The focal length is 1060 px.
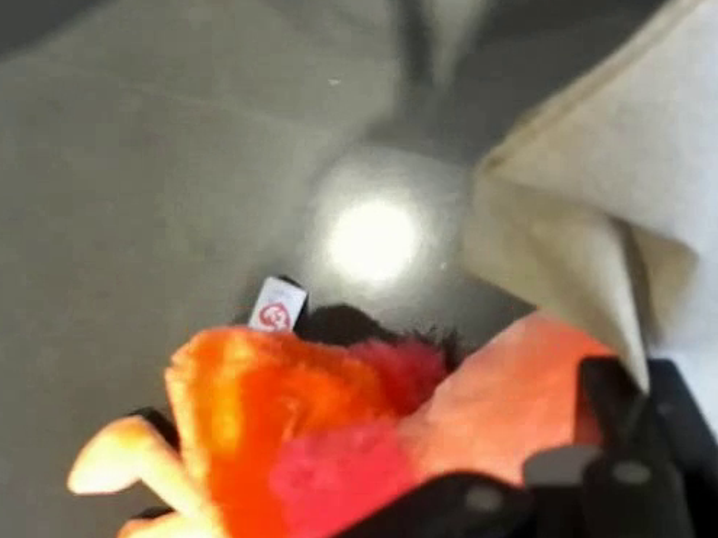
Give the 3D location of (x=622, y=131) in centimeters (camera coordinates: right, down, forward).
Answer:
(3.6, -1.9, 14.2)

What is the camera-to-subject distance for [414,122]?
0.38 m

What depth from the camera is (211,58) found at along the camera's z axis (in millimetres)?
410

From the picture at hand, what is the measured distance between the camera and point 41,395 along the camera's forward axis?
17.62 inches

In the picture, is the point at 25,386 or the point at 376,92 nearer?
the point at 376,92

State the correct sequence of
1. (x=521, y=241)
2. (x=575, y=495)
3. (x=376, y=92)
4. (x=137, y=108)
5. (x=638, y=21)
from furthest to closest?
(x=137, y=108) > (x=376, y=92) > (x=638, y=21) > (x=521, y=241) > (x=575, y=495)

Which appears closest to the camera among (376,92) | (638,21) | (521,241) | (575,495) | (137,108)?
(575,495)

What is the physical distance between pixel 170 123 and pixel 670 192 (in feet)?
0.98

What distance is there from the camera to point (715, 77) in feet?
0.45

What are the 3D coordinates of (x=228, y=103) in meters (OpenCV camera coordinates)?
(-0.048, -0.062, 0.409)

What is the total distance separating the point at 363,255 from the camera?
15.47 inches

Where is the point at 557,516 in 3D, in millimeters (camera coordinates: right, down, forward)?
(24, 30, 124)

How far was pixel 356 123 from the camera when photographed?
15.39 inches

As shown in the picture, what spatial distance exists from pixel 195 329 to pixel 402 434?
0.414ft

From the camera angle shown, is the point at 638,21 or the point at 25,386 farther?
the point at 25,386

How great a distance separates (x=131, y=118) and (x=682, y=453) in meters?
0.33

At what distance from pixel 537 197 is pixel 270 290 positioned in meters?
0.26

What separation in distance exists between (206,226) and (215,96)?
49 mm

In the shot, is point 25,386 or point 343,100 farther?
point 25,386

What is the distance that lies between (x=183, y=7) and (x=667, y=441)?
1.054 feet

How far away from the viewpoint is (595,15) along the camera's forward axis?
1.173ft

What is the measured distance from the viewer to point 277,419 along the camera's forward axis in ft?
1.09

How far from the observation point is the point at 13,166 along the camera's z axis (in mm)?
445
